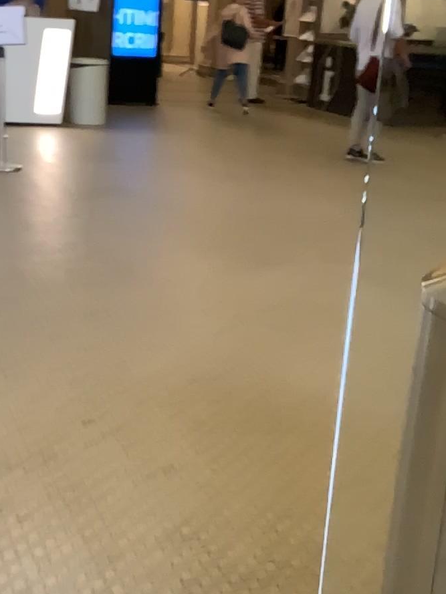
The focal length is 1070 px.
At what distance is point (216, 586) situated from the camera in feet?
9.05

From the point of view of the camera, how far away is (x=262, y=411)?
398 centimetres

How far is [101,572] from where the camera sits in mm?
2780

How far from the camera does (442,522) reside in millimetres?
1893

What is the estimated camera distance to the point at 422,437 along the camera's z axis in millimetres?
1986

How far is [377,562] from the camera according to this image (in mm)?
2877

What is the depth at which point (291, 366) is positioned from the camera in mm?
4483

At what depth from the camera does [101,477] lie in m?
3.34
